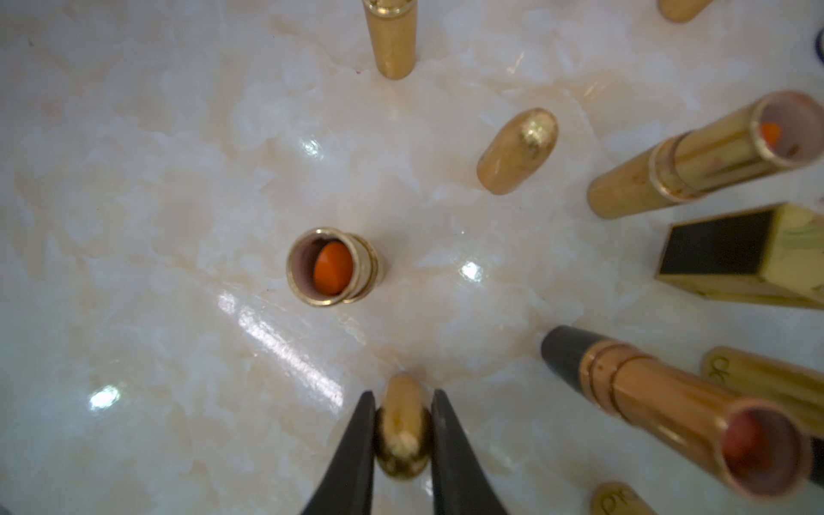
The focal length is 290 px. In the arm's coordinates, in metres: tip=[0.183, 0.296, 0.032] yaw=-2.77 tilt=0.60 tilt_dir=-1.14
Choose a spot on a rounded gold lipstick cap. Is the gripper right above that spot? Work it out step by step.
Rounded gold lipstick cap: at (402, 428)
Spot straight below the gripper: (404, 411)
Gap right in the picture ≈ 0.000 m
Gap up in the picture ≈ 0.003 m
Picture right, in the arm's axes = (cos(yaw), sin(yaw)) = (cos(-2.77), sin(-2.77)) = (-0.932, -0.363)
Picture up, in the arm's axes = (-sin(yaw), cos(yaw)) = (0.363, -0.932)
Move = gap right × picture right + gap up × picture up = 0.000 × (-0.932, -0.363) + 0.003 × (0.363, -0.932) = (0.001, -0.003) m
Target = tip + move = (0.183, 0.296) + (0.001, -0.003) = (0.184, 0.293) m
Length of the move = √(0.001² + (-0.003)²) = 0.003 m
Lined up (within 0.02 m)? 0.003 < 0.02, so yes
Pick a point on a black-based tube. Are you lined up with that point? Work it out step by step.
Black-based tube: at (668, 401)
Spot straight below the gripper: (404, 411)
Gap right in the picture ≈ 0.057 m
Gap up in the picture ≈ 0.015 m
Picture right, in the arm's axes = (cos(yaw), sin(yaw)) = (cos(-2.77), sin(-2.77)) = (-0.932, -0.363)
Picture up, in the arm's axes = (-sin(yaw), cos(yaw)) = (0.363, -0.932)
Move = gap right × picture right + gap up × picture up = 0.057 × (-0.932, -0.363) + 0.015 × (0.363, -0.932) = (-0.048, -0.035) m
Target = tip + move = (0.183, 0.296) + (-0.048, -0.035) = (0.135, 0.261) m
Length of the move = √((-0.048)² + (-0.035)²) = 0.059 m
Lined up (within 0.02 m)? 0.059 ≥ 0.02, so no
